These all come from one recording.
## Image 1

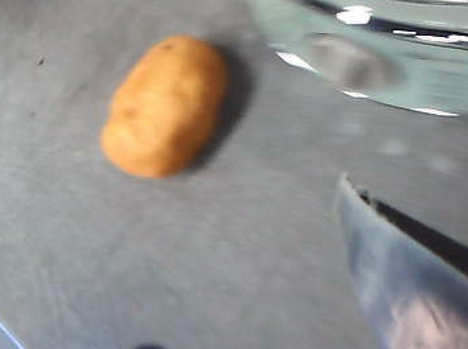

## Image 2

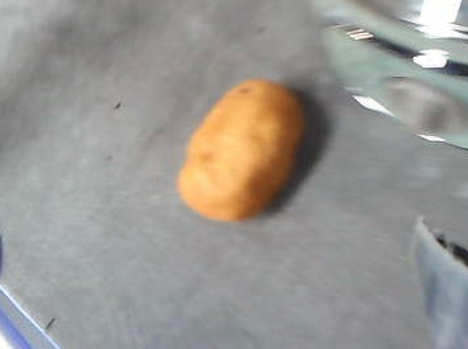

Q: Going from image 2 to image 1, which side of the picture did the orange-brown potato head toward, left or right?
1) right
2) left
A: 2
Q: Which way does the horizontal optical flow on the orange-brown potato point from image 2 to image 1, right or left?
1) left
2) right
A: 1
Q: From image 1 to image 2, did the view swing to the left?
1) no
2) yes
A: 2
